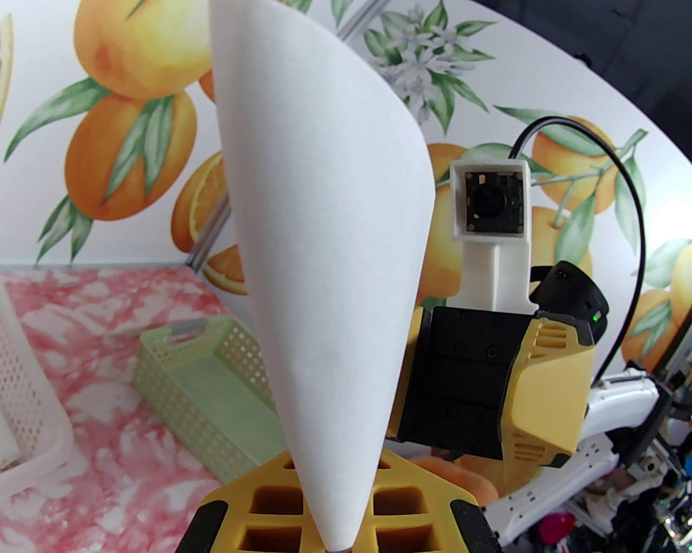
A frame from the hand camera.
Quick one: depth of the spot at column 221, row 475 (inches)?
14.8 in
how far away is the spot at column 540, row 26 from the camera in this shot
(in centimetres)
241.7 cm
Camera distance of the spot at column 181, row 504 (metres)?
0.315 m
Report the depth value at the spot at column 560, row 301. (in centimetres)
20.4 cm
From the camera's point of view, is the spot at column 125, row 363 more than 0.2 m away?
yes
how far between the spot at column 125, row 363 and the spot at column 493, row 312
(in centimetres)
47.9 cm
